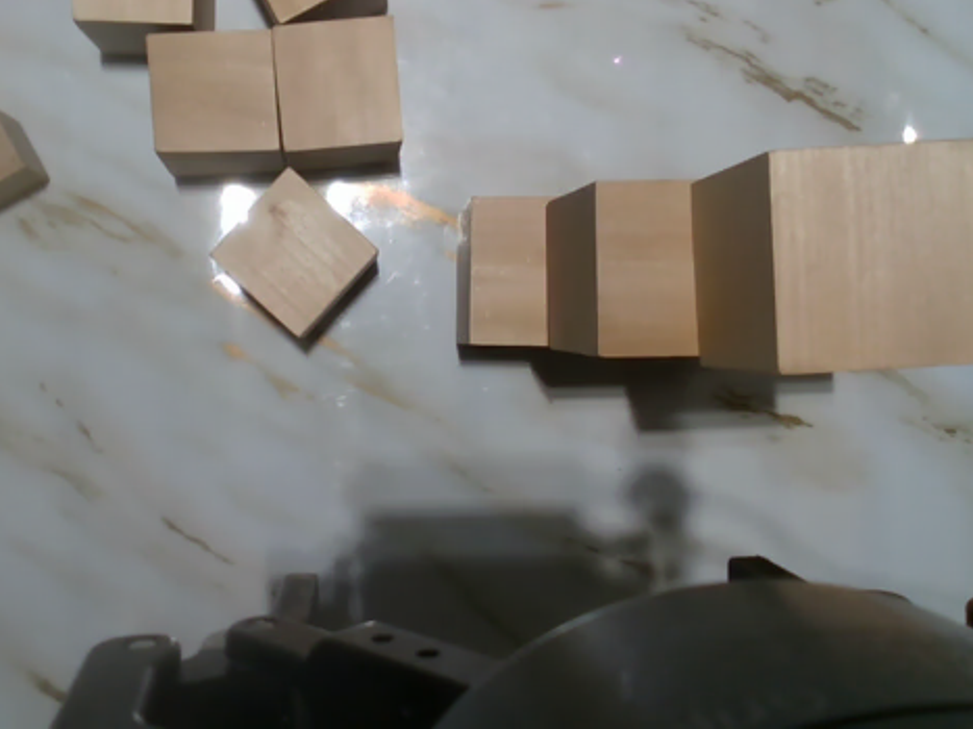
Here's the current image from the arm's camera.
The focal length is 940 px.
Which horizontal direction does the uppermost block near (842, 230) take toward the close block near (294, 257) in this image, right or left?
Left.
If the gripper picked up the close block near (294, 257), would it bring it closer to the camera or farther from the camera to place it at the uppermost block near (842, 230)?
Closer.
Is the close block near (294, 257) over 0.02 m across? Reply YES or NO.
YES.
